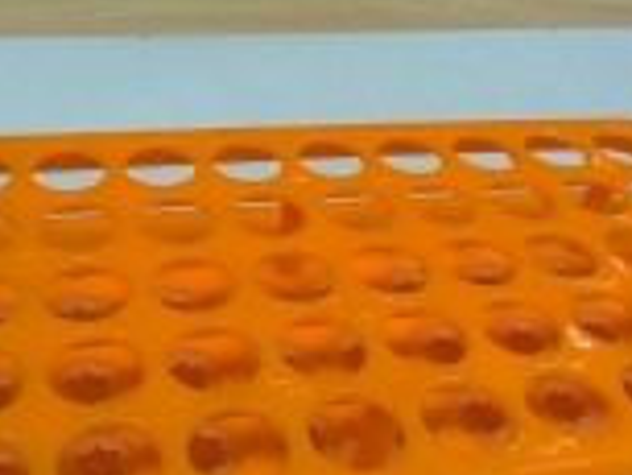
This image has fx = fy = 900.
Prompt: ok so the rack located at 291,357 and the spot at 514,258, which one is further away from the camera in this shot
Response: the spot at 514,258

Prompt: distance from camera to the spot at 229,192?
Response: around 22.0 cm

Prompt: What's the as-the-crow-flies distance from the spot at 411,398 to the rack located at 291,357?
Response: around 2.6 cm

Prompt: the spot at 55,415 vs the spot at 419,196, which is further away
Response: the spot at 419,196

Prompt: Please tell me the depth of the spot at 26,349 as seen from the camera.
Response: around 17.1 cm

Prompt: Next, the distance between the spot at 26,349 and the spot at 514,258.
Response: around 11.3 cm

